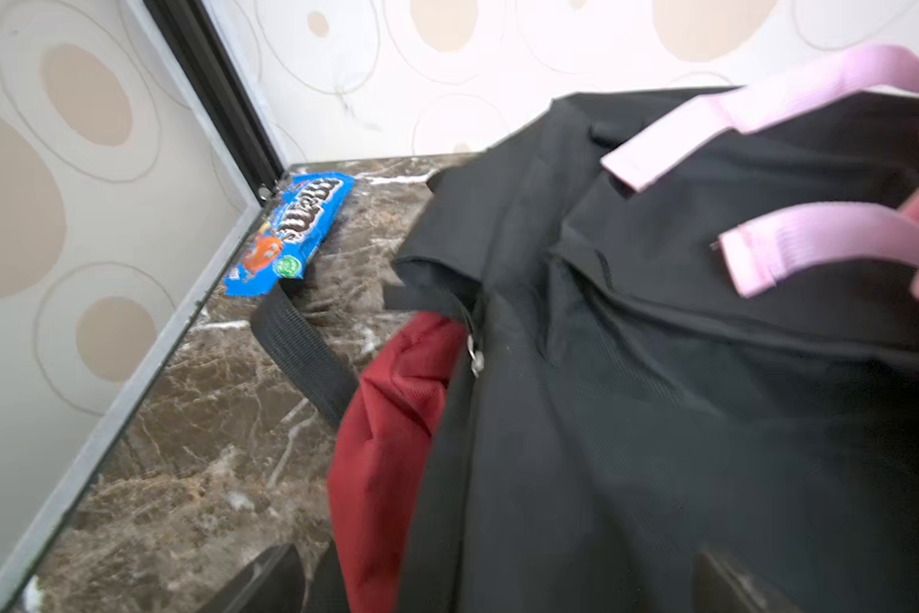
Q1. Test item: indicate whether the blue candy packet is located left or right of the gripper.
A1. Left.

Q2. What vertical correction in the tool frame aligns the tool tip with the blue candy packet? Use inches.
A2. 0.6 inches up.

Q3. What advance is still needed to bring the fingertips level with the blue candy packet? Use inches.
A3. 8.9 inches.

